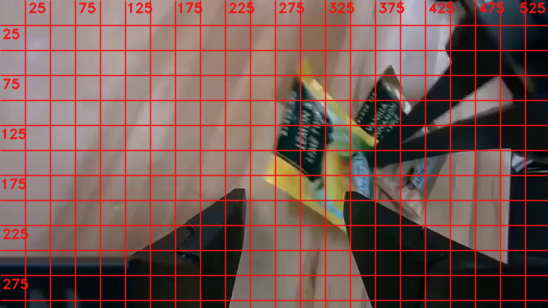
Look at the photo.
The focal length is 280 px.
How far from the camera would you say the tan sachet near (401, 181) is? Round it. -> The depth is 17 cm.
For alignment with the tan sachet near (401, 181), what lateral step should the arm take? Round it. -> My estimate is 7 cm right.
